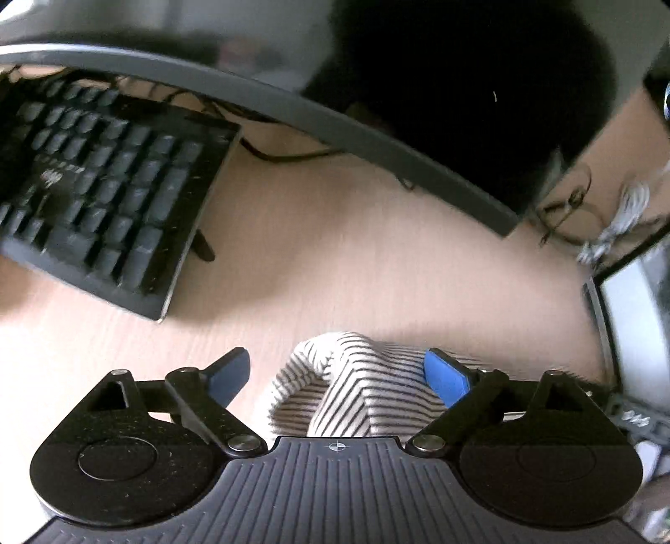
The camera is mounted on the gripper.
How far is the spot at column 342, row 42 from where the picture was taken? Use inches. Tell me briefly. The spot at column 342, row 42 is at a depth of 4.5 in.
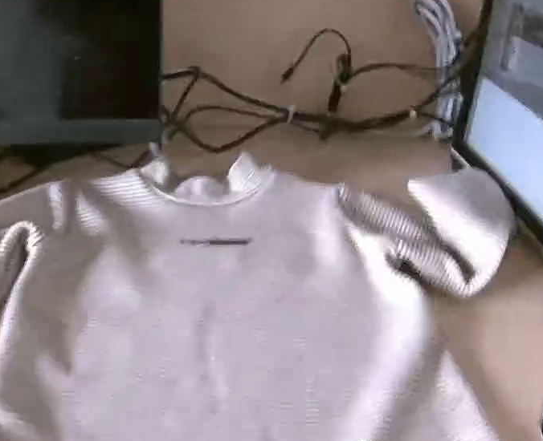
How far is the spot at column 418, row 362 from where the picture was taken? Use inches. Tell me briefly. The spot at column 418, row 362 is at a depth of 15.1 in.
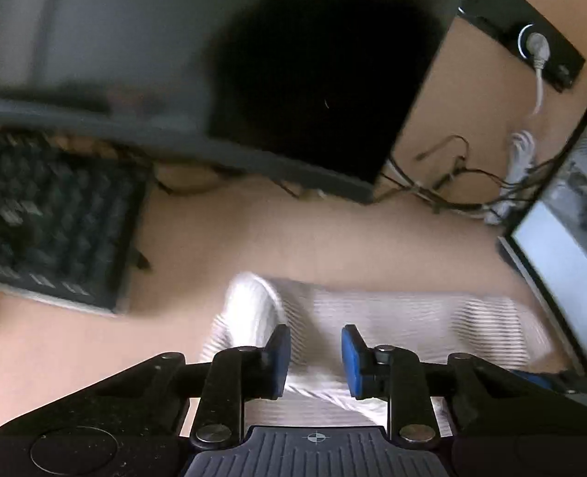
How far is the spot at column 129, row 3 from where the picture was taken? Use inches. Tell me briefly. The spot at column 129, row 3 is at a depth of 6.9 in.
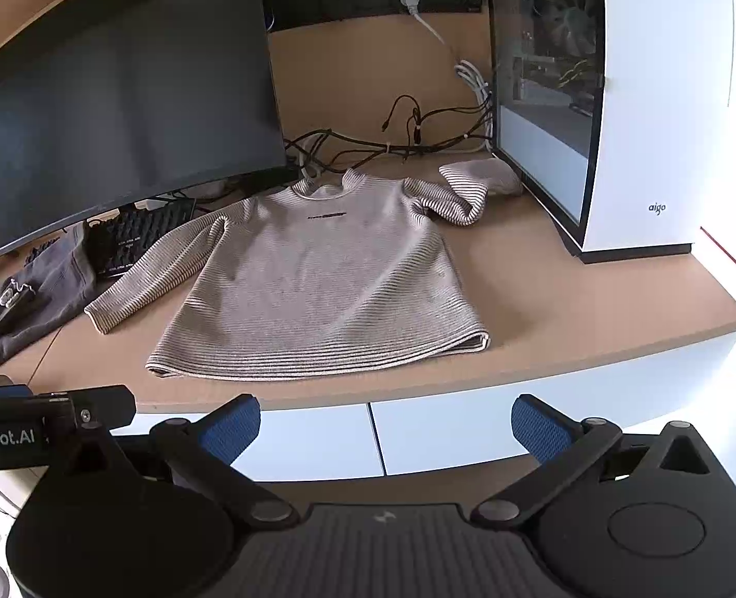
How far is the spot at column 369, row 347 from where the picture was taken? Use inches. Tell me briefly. The spot at column 369, row 347 is at a depth of 13.5 in.
